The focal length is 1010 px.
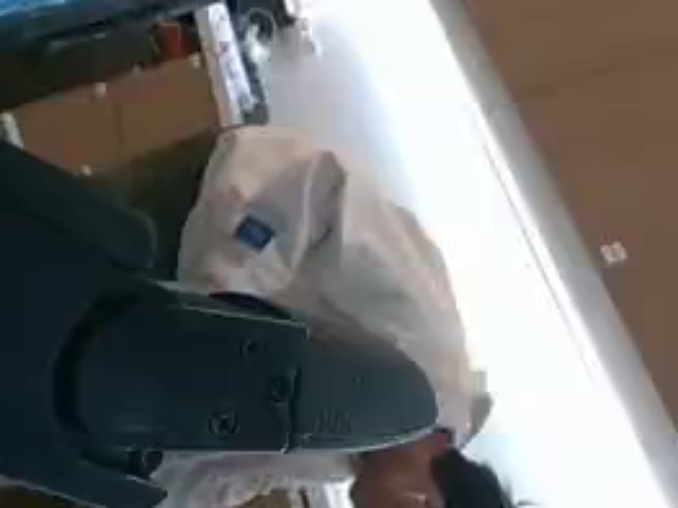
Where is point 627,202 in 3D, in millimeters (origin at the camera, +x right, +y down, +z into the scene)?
(646, -117, 2252)

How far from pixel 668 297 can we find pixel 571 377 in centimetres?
37.5

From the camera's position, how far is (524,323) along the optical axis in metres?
2.478

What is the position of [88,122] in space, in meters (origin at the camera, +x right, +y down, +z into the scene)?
(-0.666, -0.353, 2.685)

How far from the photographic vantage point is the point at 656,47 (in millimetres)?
2503

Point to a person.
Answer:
(333, 230)

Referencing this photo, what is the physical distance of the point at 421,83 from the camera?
9.956ft

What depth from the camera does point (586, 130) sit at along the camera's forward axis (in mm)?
2397

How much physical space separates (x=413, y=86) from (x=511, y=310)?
33.67 inches

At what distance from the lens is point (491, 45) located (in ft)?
8.636

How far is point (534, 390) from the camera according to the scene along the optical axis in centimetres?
237.7

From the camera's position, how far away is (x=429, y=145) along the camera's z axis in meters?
2.881

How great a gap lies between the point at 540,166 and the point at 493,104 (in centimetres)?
29.4

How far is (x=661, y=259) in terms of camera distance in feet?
7.044
